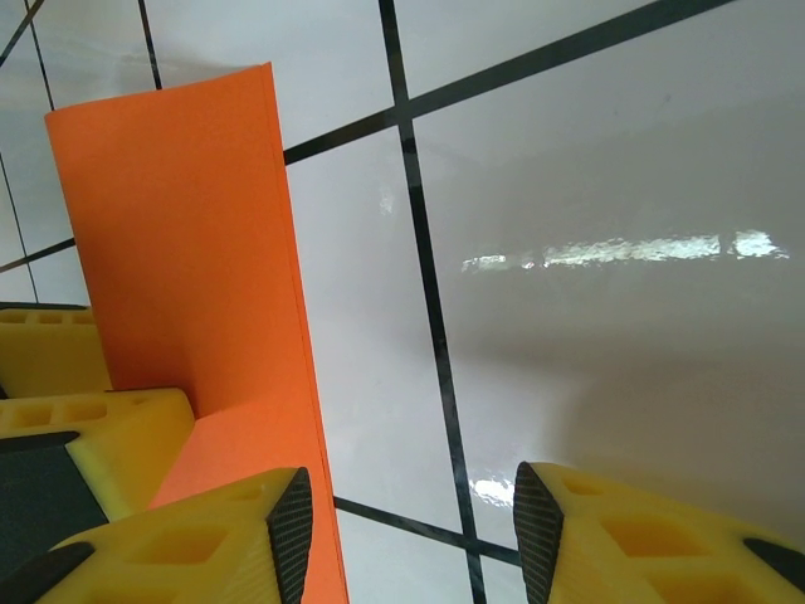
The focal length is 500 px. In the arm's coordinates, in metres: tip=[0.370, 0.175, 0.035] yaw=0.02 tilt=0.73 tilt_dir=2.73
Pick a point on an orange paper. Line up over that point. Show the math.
Orange paper: pixel (174, 183)
Going straight down, the gripper lands at: (478, 446)
Gap right in the picture ≈ -0.098 m
Gap up in the picture ≈ 0.062 m
Picture right, in the arm's axes = (cos(yaw), sin(yaw)) = (cos(0.02), sin(0.02)) = (1.000, 0.020)
Picture up, in the arm's axes = (-sin(yaw), cos(yaw)) = (-0.020, 1.000)
Move = gap right × picture right + gap up × picture up = -0.098 × (1.000, 0.020) + 0.062 × (-0.020, 1.000) = (-0.099, 0.060) m
New position = tip + move = (0.370, 0.175) + (-0.099, 0.060) = (0.271, 0.235) m
Length of the move = √((-0.099)² + 0.060²) = 0.116 m
Lined up before moving (within 0.02 m)? 0.116 ≥ 0.02, so no
